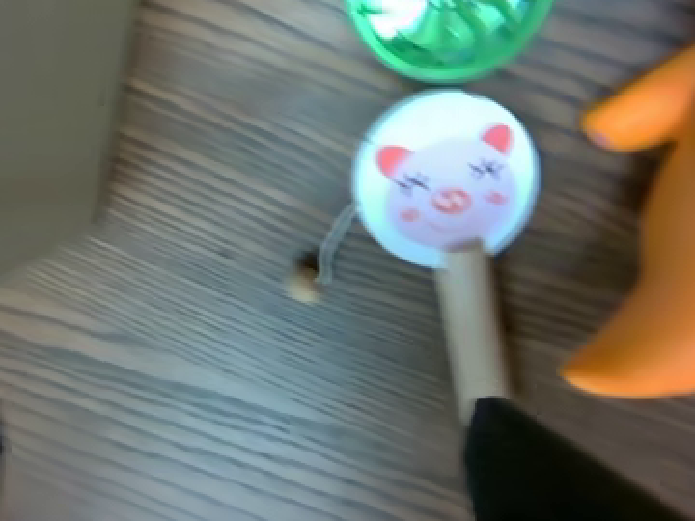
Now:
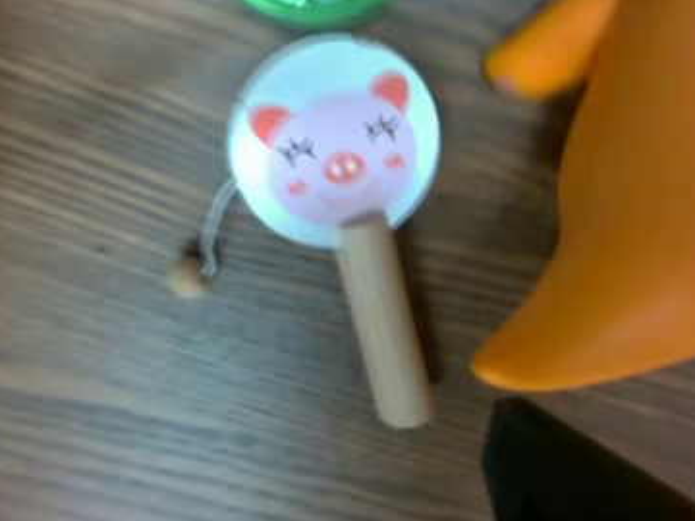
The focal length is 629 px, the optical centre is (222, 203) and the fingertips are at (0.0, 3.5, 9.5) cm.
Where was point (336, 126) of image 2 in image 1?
[447, 165]
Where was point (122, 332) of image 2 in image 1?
[237, 328]
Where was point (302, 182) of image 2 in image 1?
[414, 210]
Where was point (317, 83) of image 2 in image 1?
[434, 129]
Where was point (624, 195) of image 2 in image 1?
out of view
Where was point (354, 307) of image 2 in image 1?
[449, 322]
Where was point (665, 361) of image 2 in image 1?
out of view
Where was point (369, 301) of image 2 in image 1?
[465, 317]
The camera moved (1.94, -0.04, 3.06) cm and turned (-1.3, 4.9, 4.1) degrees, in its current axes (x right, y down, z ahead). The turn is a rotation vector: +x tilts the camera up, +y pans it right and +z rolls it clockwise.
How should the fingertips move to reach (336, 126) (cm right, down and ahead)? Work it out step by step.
Same point in image 1: (447, 165)
Lens distortion: small
With the camera's turn undone = (447, 165) rotated by (1.3, -4.9, -4.1) degrees = (385, 138)
Parallax in x = 385 - 336 = 49 px
Pixels from centre = 385 - 222 = 163 px
Depth = (focal length × move right - pixels from centre × move ahead) / parallax = (629 × 1.94 - 163 × 3.06) / 49 = (1220.26 - 498.78) / 49 = 721.48 / 49 = 14.7 cm
Right of the camera = (x - centre x) × depth / focal length = (336 - 222) × 14.7 / 629 = 2.7 cm
Down from the camera = (y - centre y) × depth / focal length = (126 - 203) × 14.7 / 629 = -1.8 cm
Offset = (right, down, depth) - fingertips = (2.7, -1.8, 14.7) - (0.0, 3.5, 9.5) = (2.7, -5.3, 5.2) cm
Between the fingers? no
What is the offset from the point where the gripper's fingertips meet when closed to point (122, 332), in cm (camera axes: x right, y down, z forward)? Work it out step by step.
Same point in image 1: (237, 328)
Lens distortion: small
With the camera's turn undone = (237, 328) rotated by (1.3, -4.9, -4.1) degrees = (192, 314)
Parallax in x = 192 - 122 = 70 px
Pixels from centre = 192 - 222 = -30 px
Depth = (focal length × move right - pixels from centre × move ahead) / parallax = (629 × 1.94 - (-30) × 3.06) / 70 = (1220.26 - (-91.8)) / 70 = 1312.06 / 70 = 18.7 cm
Right of the camera = (x - centre x) × depth / focal length = (122 - 222) × 18.7 / 629 = -3.0 cm
Down from the camera = (y - centre y) × depth / focal length = (332 - 203) × 18.7 / 629 = 3.8 cm
Offset = (right, down, depth) - fingertips = (-3.0, 3.8, 18.7) - (0.0, 3.5, 9.5) = (-3.0, 0.3, 9.2) cm
Between the fingers? no
